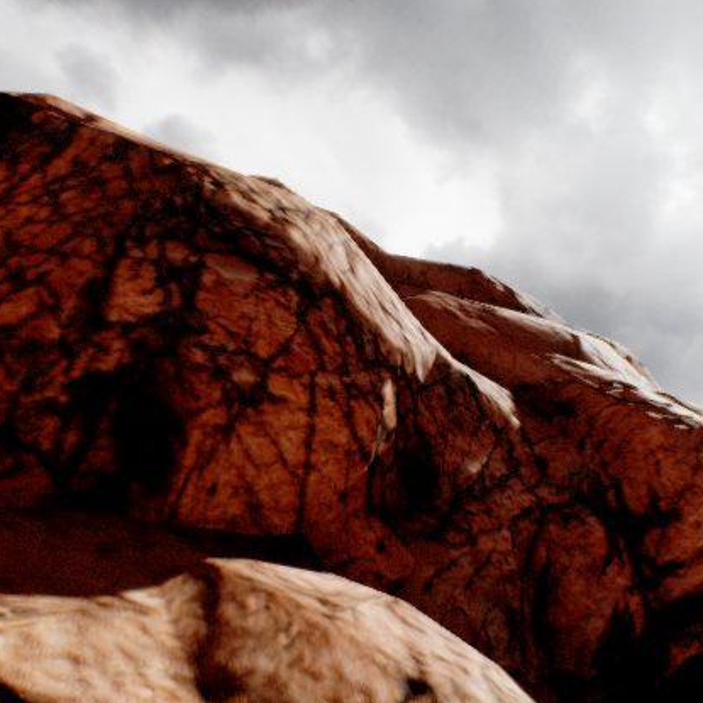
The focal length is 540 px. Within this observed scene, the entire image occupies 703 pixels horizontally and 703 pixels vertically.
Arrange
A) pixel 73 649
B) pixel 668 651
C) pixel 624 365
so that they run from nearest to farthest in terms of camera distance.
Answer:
pixel 73 649
pixel 668 651
pixel 624 365

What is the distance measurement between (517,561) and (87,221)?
10015mm

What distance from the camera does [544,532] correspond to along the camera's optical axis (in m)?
11.7

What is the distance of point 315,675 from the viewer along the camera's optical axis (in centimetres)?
586

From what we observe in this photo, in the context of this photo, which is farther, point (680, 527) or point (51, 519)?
point (680, 527)

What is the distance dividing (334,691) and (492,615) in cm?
542

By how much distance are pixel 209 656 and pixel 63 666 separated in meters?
1.33

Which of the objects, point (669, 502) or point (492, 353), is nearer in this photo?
point (669, 502)

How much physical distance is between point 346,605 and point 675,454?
30.1 ft

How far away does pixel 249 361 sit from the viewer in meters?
8.66

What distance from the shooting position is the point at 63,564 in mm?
6580

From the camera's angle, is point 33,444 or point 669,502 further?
point 669,502

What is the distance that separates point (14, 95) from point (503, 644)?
13.2 meters

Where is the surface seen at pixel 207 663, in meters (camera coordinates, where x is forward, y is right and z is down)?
(5.96, -1.38, 3.09)

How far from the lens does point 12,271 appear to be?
26.6 feet

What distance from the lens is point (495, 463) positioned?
1204 cm

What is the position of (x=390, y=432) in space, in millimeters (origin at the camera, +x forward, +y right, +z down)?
(10265, 801, 1478)

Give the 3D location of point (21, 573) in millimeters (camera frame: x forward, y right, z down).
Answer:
(6197, -3301, 2220)

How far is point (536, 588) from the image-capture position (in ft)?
37.1

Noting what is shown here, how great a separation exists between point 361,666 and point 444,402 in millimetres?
6526

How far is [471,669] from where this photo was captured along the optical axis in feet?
22.2

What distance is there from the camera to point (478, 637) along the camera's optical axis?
9.78 meters

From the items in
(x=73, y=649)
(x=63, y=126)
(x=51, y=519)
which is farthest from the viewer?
(x=63, y=126)
